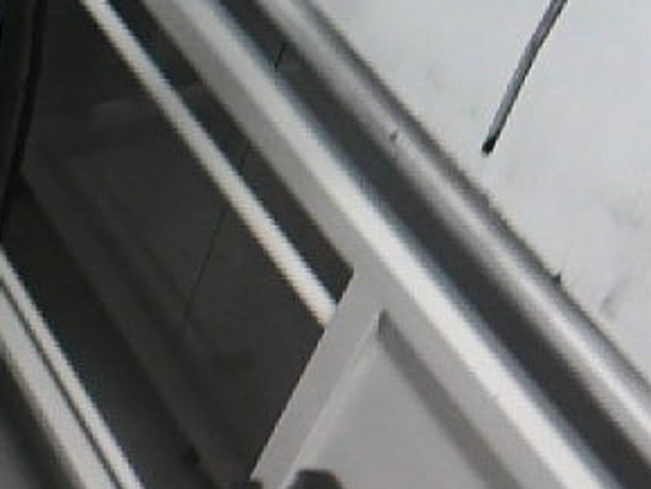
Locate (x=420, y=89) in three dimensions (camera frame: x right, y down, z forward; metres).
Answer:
(0.033, -0.054, 0.389)

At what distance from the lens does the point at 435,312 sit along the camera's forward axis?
16.07 inches

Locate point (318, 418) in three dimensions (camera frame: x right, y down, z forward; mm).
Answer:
(-3, 77, 488)

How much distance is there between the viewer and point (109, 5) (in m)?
0.560

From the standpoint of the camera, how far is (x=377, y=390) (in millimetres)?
462

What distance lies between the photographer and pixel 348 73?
0.414 meters

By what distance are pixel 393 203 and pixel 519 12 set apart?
0.102 meters

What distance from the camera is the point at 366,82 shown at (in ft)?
1.341

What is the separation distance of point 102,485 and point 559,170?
0.462m

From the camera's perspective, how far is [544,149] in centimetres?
35.2

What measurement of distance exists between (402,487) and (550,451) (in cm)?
10.3

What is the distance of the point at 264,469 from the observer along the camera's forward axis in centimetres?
54.0

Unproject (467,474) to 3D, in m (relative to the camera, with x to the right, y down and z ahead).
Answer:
(0.055, 0.090, 0.432)

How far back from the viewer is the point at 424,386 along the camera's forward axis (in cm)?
43.6

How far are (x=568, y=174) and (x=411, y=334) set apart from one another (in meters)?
0.102

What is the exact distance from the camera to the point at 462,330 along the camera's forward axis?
40.5cm

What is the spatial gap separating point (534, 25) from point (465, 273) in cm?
9.8
